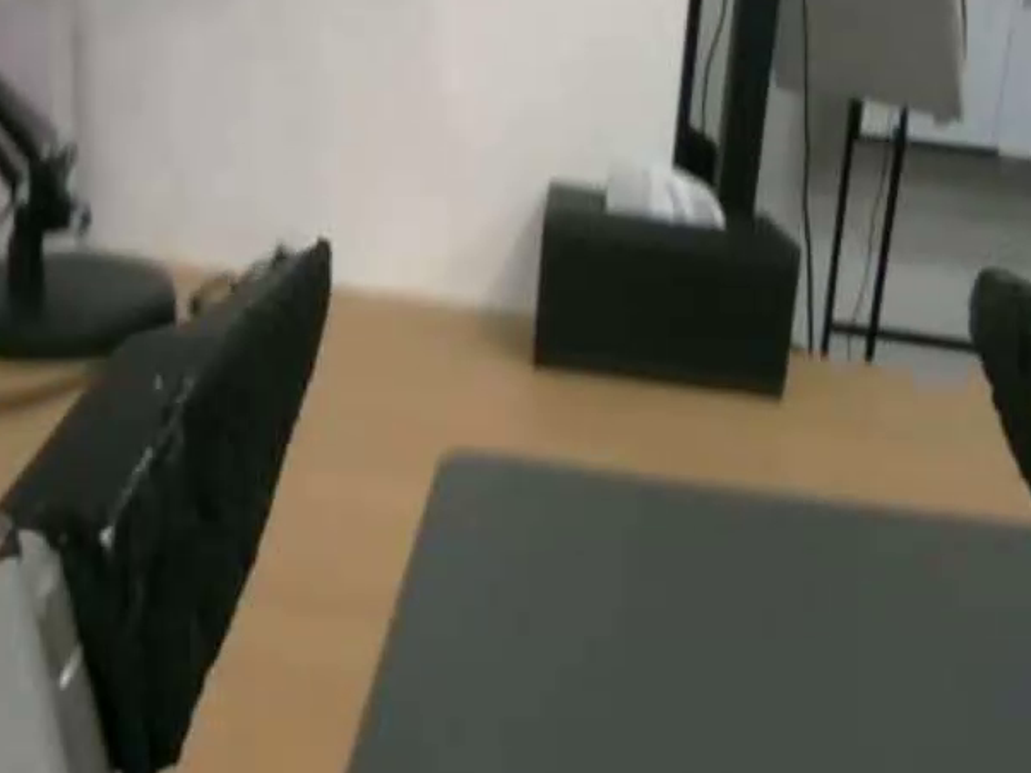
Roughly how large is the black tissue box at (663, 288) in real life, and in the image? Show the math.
Actual span ~ 20.0 cm
Edges: (540, 273), (794, 305)
Apparent span = sqrt((794 - 540)**2 + (305 - 273)**2) = 256 px
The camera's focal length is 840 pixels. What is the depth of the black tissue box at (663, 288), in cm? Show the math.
Depth = focal length * actual span / apparent span = 840 * 20.0 / 256 = 65.6 cm
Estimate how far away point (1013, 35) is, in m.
2.628
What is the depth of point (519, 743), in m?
0.317
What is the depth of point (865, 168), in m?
2.818
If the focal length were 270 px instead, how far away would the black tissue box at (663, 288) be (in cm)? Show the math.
Depth = focal length * actual span / apparent span = 270 * 20.0 / 256 = 21.1 cm
